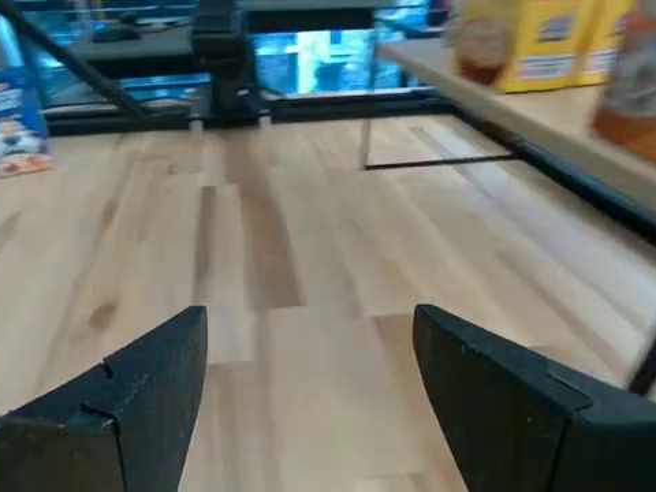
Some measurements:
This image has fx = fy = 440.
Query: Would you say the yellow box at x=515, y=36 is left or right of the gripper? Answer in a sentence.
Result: To line up with the yellow box at x=515, y=36, the gripper must shift right.
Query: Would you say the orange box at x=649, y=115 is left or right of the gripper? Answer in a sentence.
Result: To line up with the orange box at x=649, y=115, the gripper must shift right.
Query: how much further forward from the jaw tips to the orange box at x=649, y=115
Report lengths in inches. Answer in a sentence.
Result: The gripper's remaining advance to be level with the orange box at x=649, y=115 is 3.7 inches.
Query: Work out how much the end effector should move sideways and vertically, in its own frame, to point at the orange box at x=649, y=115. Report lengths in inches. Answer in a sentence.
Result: The in-plane displacement from the gripper axis to the orange box at x=649, y=115 amounts to 5.7 inches right and 1.7 inches up.
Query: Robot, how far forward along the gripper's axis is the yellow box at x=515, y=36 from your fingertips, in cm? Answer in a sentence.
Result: The forward offset of the yellow box at x=515, y=36 from the gripper's fingertips along the gripper's pointing direction is 19.5 centimeters.
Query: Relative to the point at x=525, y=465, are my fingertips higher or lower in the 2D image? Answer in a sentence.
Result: In the 2D image, the fingertips appear higher than the point at x=525, y=465.
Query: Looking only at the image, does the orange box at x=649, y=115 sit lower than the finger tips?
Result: No.
